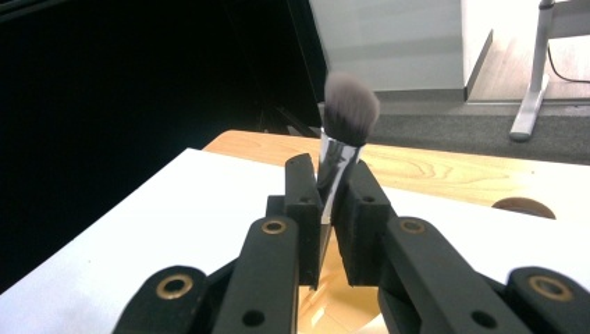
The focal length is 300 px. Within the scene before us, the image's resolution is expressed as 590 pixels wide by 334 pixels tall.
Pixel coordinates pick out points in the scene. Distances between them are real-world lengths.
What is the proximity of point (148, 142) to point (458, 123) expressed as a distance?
4.490ft

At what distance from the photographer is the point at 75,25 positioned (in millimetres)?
961

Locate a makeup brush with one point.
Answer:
(344, 131)

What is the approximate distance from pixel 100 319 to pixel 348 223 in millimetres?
369

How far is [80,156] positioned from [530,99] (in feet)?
5.858

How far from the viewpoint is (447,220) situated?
11.01 inches

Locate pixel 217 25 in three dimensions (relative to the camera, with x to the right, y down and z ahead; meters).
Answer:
(-0.338, -0.621, 1.327)

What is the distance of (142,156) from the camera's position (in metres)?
1.189

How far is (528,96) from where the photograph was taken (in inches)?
51.47

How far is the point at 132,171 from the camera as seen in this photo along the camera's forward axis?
1169 mm

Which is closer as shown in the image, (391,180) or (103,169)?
(391,180)

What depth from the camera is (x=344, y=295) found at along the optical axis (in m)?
0.256

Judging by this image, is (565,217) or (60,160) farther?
(60,160)

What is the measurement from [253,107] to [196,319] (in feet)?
5.112

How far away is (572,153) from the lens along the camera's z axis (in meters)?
1.074

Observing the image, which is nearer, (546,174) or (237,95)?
(546,174)

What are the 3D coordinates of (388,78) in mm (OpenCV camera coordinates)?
(516, -481, 1649)

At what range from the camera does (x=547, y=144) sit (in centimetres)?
114.1
